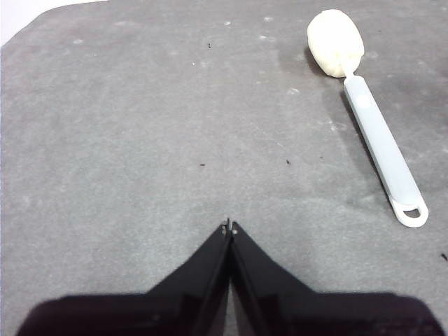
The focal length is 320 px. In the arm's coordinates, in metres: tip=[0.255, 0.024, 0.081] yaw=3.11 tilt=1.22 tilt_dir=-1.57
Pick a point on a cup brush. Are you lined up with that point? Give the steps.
Cup brush: at (371, 126)
Going straight down, the gripper lands at: (239, 312)
Offset right in the picture: about 0.113 m
Offset up in the picture: about 0.138 m
Picture right, in the arm's axes = (cos(yaw), sin(yaw)) = (cos(3.11), sin(3.11)) = (-1.000, 0.032)
Picture up, in the arm's axes = (-sin(yaw), cos(yaw)) = (-0.032, -1.000)
Move = offset right * picture right + offset up * picture up = 0.113 * (-1.000, 0.032) + 0.138 * (-0.032, -1.000) = (-0.117, -0.134) m
New position = tip + move = (0.255, 0.024) + (-0.117, -0.134) = (0.138, -0.110) m
Distance to move = sqrt((-0.117)^2 + (-0.134)^2) = 0.178 m
Lined up (within 0.02 m)? 0.178 >= 0.02, so no
